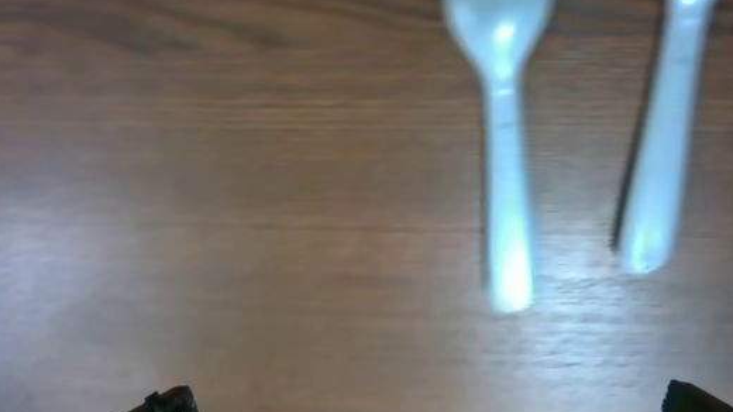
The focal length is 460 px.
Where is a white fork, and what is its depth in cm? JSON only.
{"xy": [664, 133], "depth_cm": 16.9}
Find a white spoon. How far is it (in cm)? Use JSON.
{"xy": [501, 147], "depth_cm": 17.7}
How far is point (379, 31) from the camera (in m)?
0.162
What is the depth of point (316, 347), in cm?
24.0
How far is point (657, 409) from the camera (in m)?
0.245
